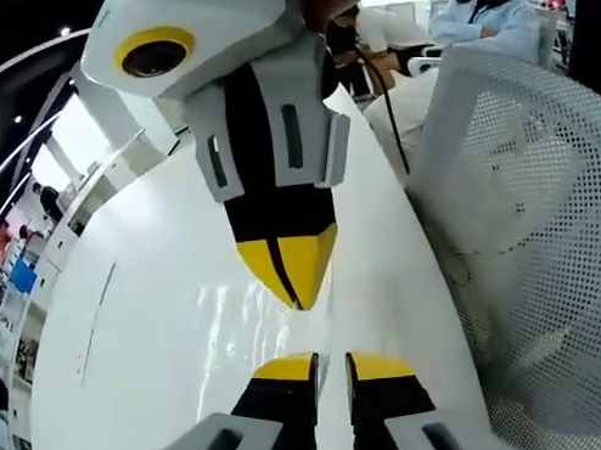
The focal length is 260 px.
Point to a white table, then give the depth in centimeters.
(140, 355), 26.6 cm
